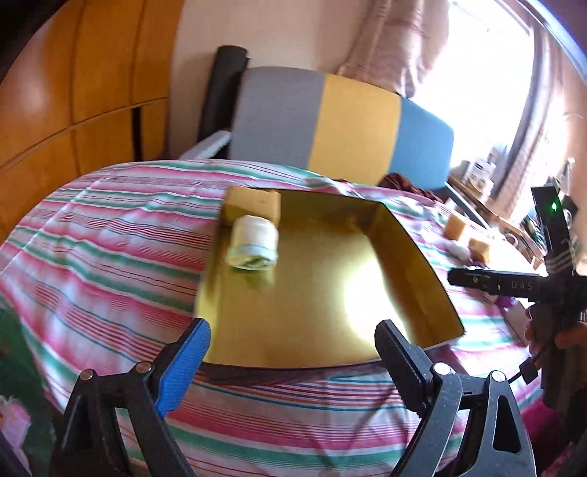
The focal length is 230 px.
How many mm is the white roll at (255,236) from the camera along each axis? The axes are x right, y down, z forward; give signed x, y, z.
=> (-43, -25, 270)
